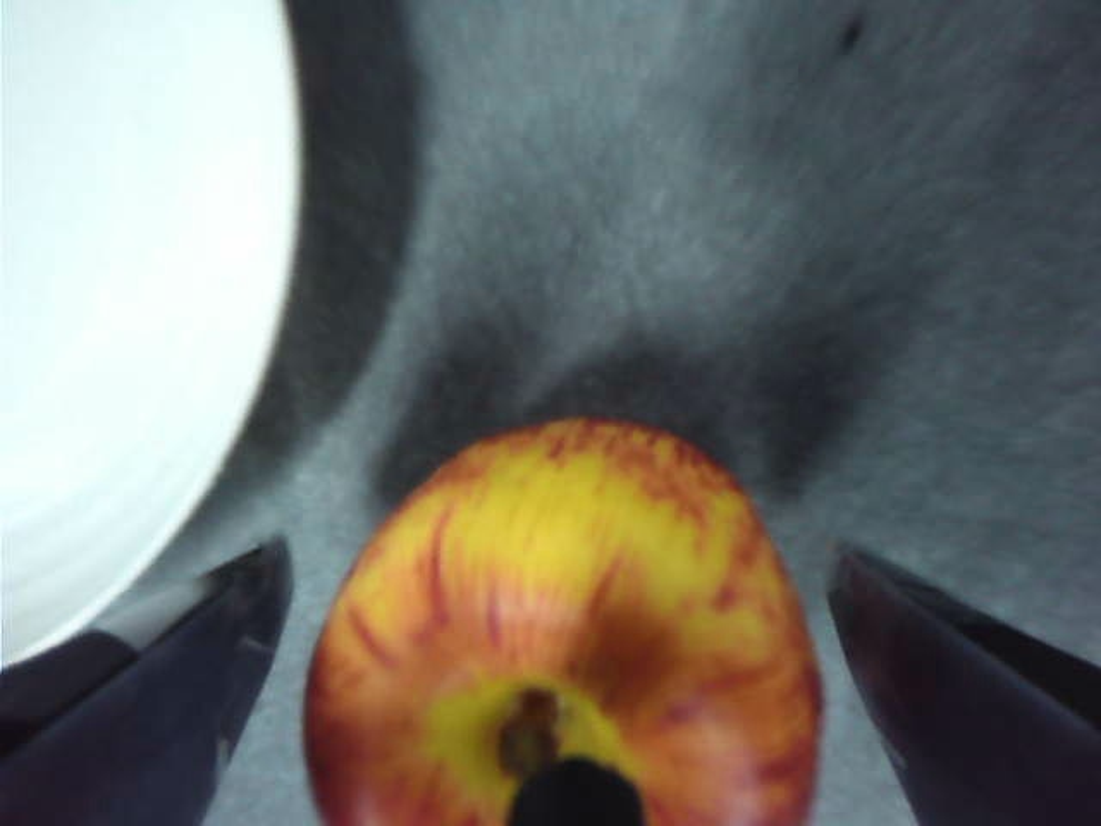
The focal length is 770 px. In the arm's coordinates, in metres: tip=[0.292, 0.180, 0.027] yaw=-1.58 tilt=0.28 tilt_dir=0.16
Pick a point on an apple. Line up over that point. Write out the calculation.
Apple: pixel (559, 618)
Where the gripper would land: (563, 560)
Offset right in the picture ≈ 0.002 m
Offset up in the picture ≈ 0.007 m (as if seen from straight overhead; perspective puts the point's pixel below the landing spot)
Picture right, in the arm's axes = (cos(yaw), sin(yaw)) = (cos(-1.58), sin(-1.58)) = (-0.009, -1.000)
Picture up, in the arm's axes = (-sin(yaw), cos(yaw)) = (1.000, -0.009)
Move = offset right · picture right + offset up · picture up = 0.002 · (-0.009, -1.000) + 0.007 · (1.000, -0.009) = (0.007, -0.002) m
Goal = tip + move = (0.292, 0.180) + (0.007, -0.002) = (0.299, 0.178) m
Length of the move = √(0.007² + (-0.002)²) = 0.007 m
Lined up to begin with (within 0.02 m)? 0.007 < 0.02, so yes
